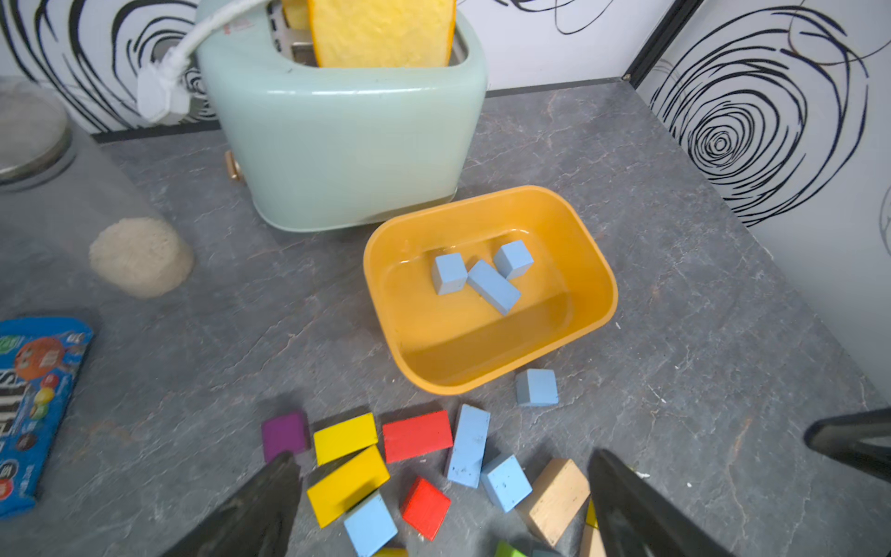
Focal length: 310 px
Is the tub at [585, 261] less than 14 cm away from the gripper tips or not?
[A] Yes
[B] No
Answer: B
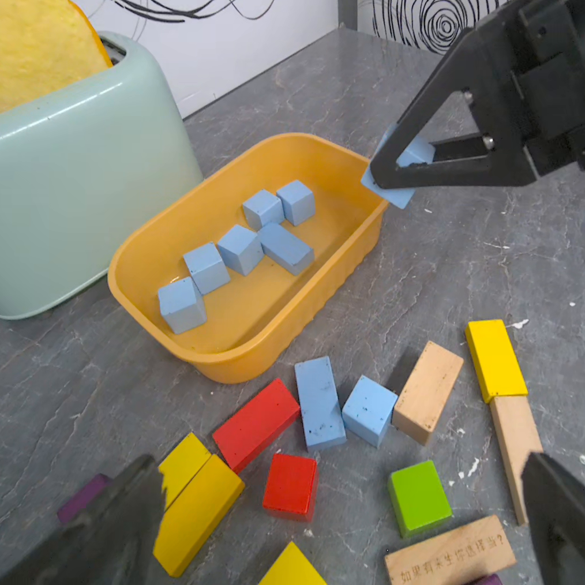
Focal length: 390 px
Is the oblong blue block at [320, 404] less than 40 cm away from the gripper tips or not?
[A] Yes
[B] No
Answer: A
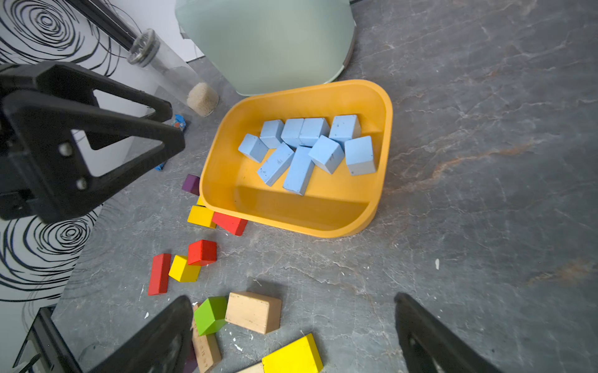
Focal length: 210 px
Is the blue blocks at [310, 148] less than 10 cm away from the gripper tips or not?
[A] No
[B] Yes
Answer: A
